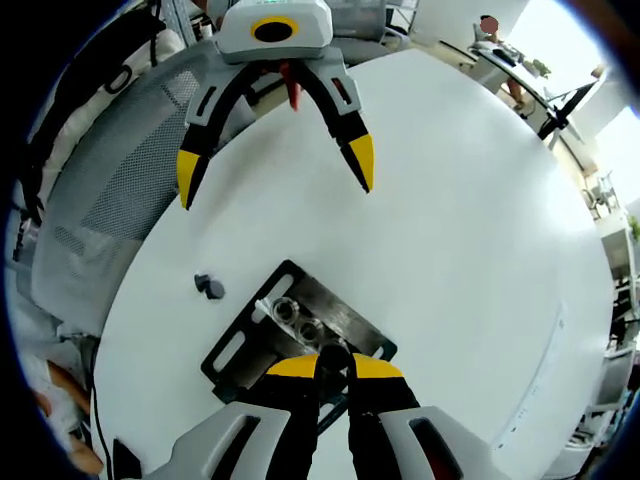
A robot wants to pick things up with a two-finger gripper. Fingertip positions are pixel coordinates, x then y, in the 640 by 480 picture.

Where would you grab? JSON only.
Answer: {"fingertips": [[202, 304], [218, 269]]}

